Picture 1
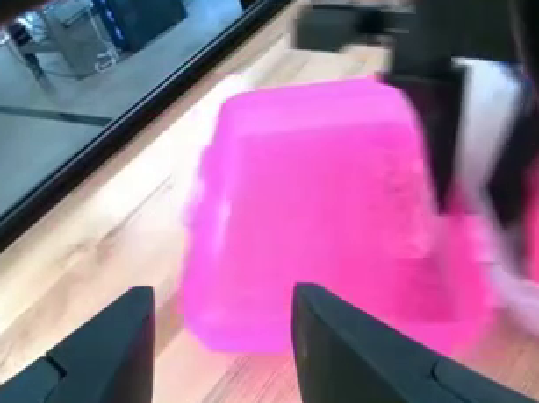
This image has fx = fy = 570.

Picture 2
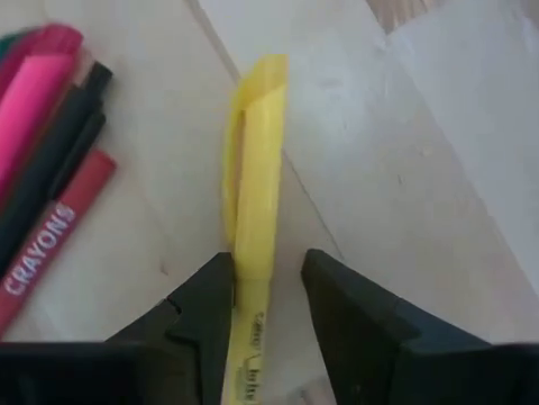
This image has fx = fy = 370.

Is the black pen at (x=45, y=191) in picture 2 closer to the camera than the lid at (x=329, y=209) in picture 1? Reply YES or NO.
YES
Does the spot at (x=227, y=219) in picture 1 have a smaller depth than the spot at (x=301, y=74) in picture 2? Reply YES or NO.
NO
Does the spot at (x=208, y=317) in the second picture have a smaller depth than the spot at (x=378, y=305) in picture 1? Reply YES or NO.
YES
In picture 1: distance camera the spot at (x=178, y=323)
12.9 inches
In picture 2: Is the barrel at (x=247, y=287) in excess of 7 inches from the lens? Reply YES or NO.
NO
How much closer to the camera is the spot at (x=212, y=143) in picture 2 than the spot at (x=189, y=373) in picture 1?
7.3 inches
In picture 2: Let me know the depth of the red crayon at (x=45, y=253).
4.1 inches
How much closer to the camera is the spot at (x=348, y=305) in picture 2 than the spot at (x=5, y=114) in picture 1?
135.5 inches
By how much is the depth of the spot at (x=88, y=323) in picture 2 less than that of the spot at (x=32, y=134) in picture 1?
117.5 inches
